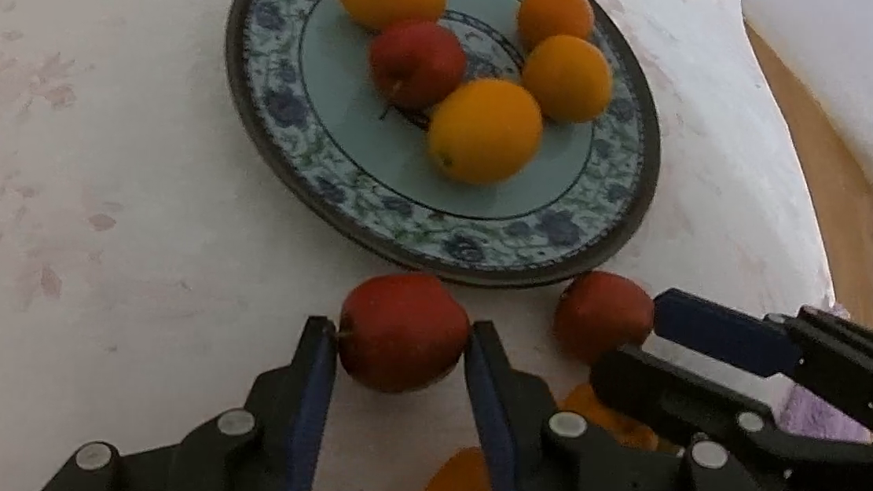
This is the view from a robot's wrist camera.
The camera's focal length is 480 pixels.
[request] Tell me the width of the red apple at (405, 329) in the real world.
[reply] 31 mm
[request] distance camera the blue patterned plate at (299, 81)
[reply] 159 mm
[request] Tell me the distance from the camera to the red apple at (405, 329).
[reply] 106 mm
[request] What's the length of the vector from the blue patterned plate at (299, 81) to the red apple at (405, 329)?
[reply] 95 mm
